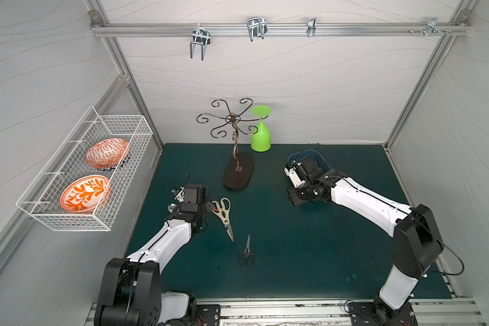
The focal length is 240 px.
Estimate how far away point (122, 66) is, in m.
0.91
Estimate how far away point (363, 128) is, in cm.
120.7
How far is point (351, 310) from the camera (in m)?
0.76
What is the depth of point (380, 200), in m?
0.54
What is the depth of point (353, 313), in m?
0.76
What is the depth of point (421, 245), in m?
0.47
